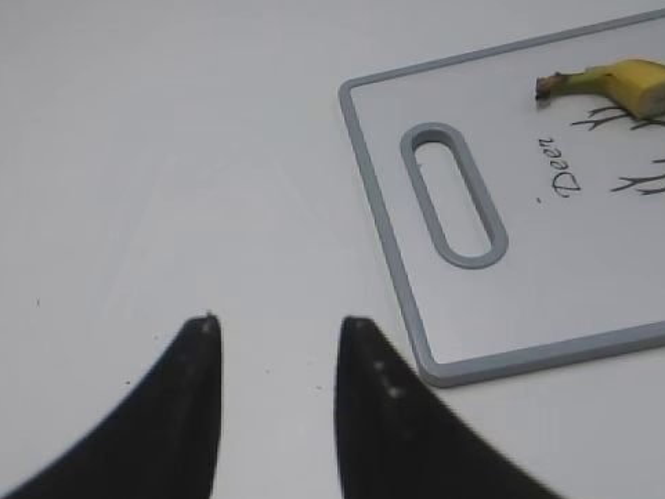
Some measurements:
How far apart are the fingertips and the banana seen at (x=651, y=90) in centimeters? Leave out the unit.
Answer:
36.7
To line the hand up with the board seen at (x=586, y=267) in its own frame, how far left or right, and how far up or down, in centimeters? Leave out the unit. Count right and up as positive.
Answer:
[16.7, -9.5]
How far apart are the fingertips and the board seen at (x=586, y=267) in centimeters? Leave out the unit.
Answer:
29.7
